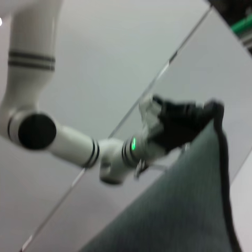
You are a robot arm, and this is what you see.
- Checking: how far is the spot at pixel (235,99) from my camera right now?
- Roughly 100.9 cm
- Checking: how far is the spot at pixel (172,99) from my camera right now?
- Roughly 91.9 cm
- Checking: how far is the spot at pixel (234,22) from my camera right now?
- Roughly 260.0 cm
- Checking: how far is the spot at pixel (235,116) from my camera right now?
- Roughly 100.5 cm
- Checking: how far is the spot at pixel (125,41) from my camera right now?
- Roughly 86.9 cm
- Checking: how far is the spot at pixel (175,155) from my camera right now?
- Roughly 90.5 cm
